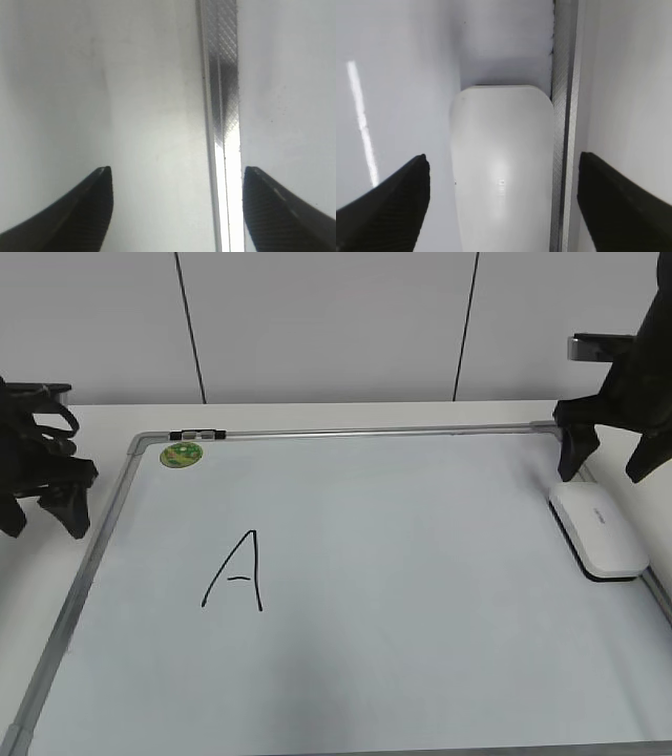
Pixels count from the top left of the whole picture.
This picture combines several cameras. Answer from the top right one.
1. Report the horizontal and vertical correction that brings the gripper in line with the frame rail @ (564, 106). I need it in cm.
right 4.2 centimetres, up 0.9 centimetres
2. How far off is the eraser @ (501, 172) from the hand's fingertips? I need it in cm.
7.1 centimetres
